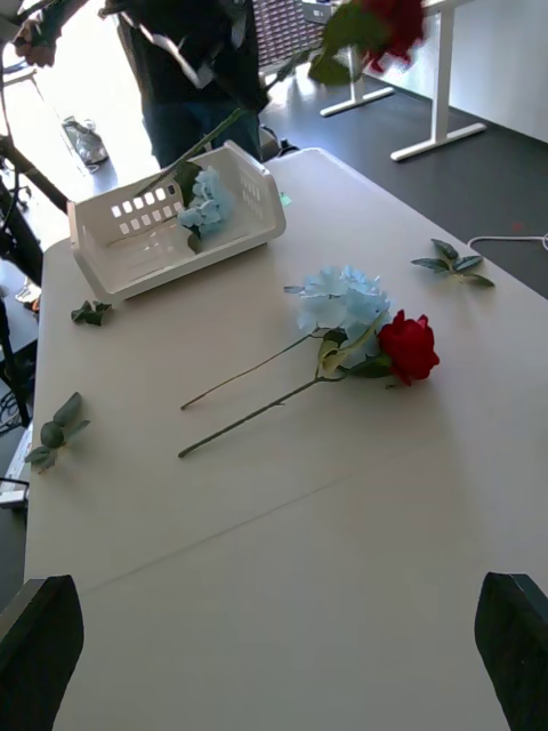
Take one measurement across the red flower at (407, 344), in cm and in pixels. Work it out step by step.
True size ≈ 8.0 cm
Edges: (396, 316), (421, 378)
Size in the image = √((421 − 396)² + (378 − 316)²) = 67 px
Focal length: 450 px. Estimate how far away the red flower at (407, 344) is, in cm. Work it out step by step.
Depth = focal length × true size / size in the image = 450 × 8.0 / 67 = 53.7 cm
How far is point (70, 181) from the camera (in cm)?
377.7
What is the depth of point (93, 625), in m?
0.434
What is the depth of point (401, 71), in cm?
333.5
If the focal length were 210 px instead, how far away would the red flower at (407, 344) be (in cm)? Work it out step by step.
Depth = focal length × true size / size in the image = 210 × 8.0 / 67 = 25.1 cm
